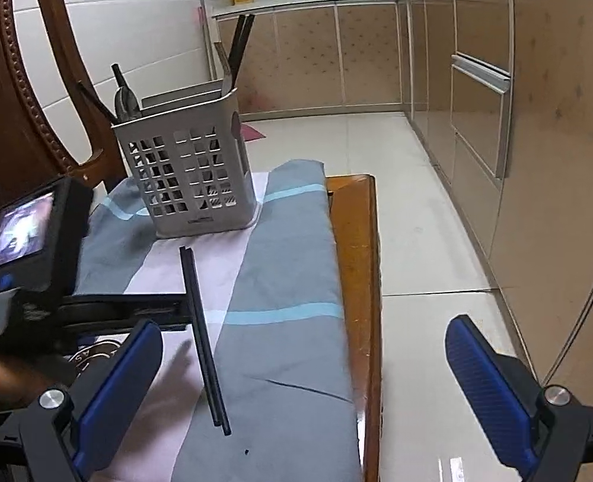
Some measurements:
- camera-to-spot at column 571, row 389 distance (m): 0.42
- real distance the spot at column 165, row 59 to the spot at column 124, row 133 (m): 1.33
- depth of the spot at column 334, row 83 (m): 2.16
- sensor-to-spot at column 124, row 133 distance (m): 0.37
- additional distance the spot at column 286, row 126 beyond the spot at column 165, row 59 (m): 0.74
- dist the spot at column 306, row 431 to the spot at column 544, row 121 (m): 0.60
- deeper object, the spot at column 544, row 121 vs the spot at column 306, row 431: spot at column 544, row 121
